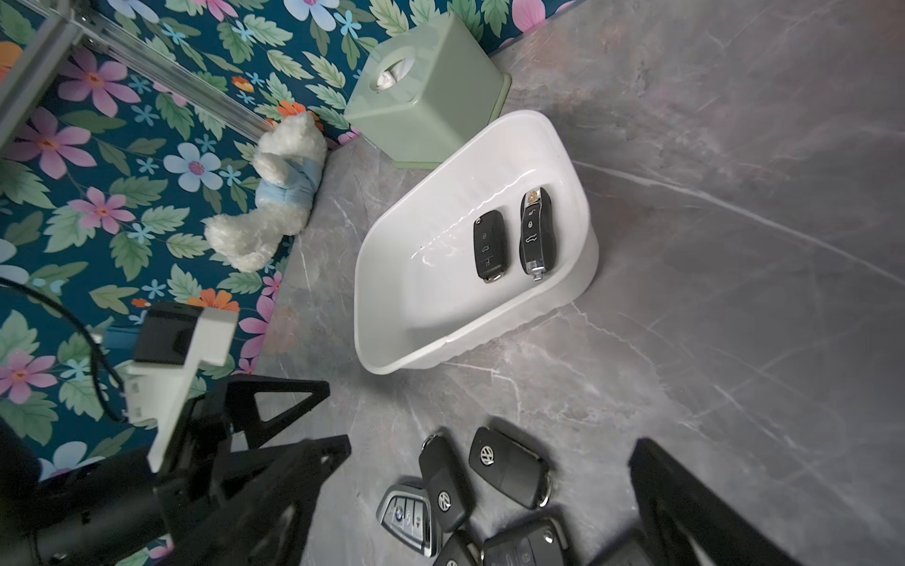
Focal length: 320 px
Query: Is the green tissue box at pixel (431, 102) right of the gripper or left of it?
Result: left
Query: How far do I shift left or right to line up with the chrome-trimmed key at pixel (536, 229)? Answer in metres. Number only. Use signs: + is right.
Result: 0.059
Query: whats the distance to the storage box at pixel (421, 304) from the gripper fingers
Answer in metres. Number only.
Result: 0.269
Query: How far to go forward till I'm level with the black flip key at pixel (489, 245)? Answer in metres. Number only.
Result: 0.220
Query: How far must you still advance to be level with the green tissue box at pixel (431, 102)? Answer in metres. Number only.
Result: 0.301
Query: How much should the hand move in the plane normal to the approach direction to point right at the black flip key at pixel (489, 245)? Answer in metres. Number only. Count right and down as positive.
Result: (0.020, 0.023)
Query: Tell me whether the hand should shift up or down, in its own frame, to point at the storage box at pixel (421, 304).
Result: down
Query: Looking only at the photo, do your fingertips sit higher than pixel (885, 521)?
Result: yes
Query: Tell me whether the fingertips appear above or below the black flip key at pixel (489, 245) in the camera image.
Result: below
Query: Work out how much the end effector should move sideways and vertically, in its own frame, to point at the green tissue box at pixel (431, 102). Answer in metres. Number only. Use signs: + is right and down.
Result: (-0.038, -0.091)
